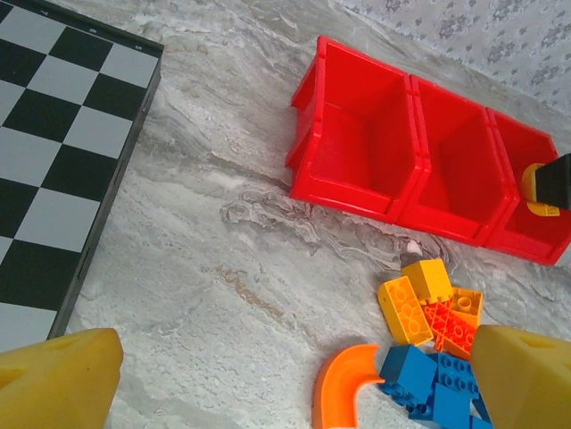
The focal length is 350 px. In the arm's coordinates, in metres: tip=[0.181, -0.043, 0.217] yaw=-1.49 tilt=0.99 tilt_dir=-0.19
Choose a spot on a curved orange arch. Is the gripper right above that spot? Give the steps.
Curved orange arch: at (343, 385)
Spot straight below the gripper: (189, 382)
Gap right in the picture ~ 0.126 m
Gap up in the picture ~ 0.000 m
Picture right, in the arm's axes = (cos(yaw), sin(yaw)) = (cos(-1.49), sin(-1.49)) = (0.081, -0.997)
Picture up, in the arm's axes = (-sin(yaw), cos(yaw)) = (0.997, 0.081)
Move = gap right * picture right + gap up * picture up = 0.126 * (0.081, -0.997) + 0.000 * (0.997, 0.081) = (0.010, -0.126) m
Target = tip + move = (0.181, -0.043) + (0.010, -0.126) = (0.191, -0.169) m
Length of the move = sqrt(0.010**2 + (-0.126)**2) = 0.126 m
Lined up (within 0.02 m)? 0.126 >= 0.02, so no
